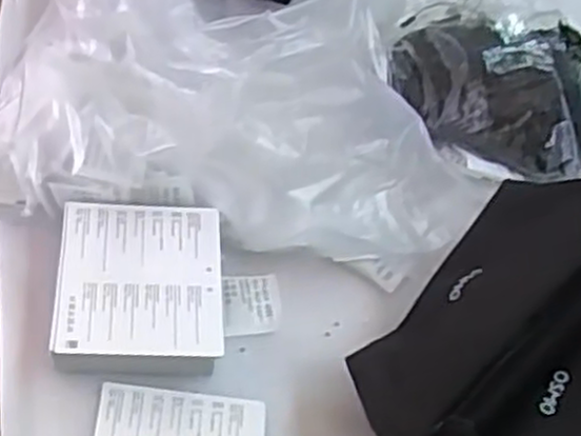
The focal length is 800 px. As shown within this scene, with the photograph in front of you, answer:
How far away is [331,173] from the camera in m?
0.447

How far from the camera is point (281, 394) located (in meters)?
0.449

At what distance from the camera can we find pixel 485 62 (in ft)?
1.743

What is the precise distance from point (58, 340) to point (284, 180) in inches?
5.86

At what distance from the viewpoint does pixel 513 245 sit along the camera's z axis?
450 mm

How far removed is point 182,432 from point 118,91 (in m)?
0.211

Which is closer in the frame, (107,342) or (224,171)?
(107,342)

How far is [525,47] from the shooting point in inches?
20.87

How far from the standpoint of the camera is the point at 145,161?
0.463 m

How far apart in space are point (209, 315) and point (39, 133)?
15.0 cm

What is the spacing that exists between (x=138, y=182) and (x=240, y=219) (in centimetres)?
6.5

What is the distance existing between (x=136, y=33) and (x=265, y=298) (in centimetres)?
19.3

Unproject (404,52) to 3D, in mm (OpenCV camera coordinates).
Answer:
(74, -110, 555)

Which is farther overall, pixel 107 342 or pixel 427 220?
pixel 427 220

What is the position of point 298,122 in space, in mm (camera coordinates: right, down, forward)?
(4, -51, 442)

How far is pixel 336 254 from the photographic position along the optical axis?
495mm

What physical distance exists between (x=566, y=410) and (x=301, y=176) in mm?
176

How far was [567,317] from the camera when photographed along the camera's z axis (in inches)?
16.30

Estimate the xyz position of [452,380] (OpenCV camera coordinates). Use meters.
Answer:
(0.076, 0.077, 0.391)

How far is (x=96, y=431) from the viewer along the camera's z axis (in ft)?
1.345
